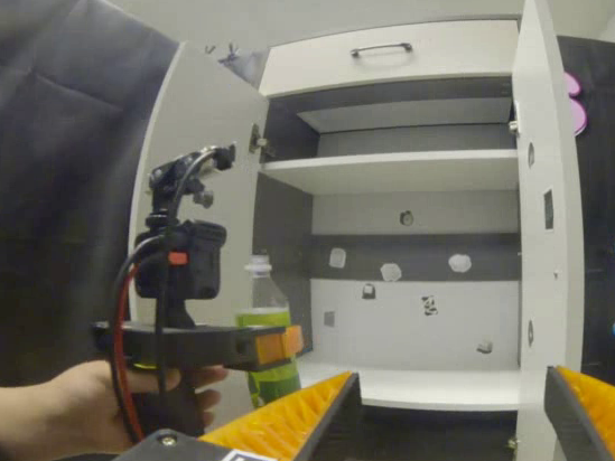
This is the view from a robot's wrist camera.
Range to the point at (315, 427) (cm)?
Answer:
Roughly 11 cm.
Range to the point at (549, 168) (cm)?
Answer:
Roughly 28 cm.
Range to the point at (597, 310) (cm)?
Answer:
Roughly 70 cm.
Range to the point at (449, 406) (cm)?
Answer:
Roughly 52 cm.
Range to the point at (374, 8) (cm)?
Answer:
Roughly 201 cm.
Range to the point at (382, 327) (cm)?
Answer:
Roughly 87 cm.
